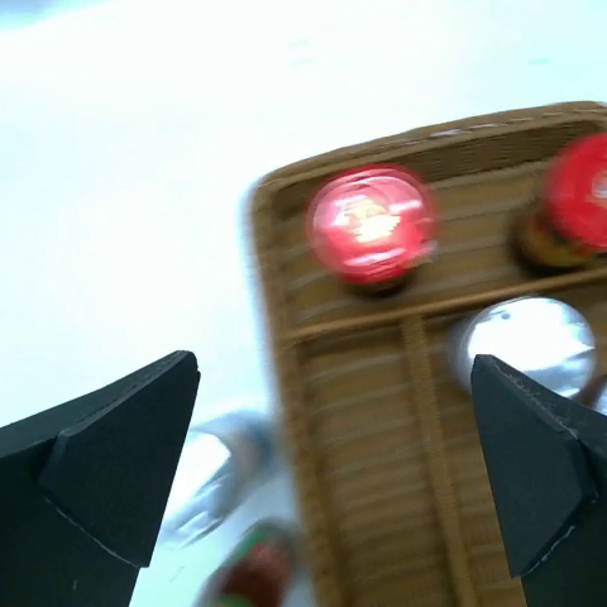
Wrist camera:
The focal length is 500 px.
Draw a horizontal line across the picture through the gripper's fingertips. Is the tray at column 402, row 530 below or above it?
below
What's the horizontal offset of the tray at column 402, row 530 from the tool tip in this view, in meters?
0.047 to the right
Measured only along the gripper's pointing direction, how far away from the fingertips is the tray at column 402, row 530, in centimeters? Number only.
3.0
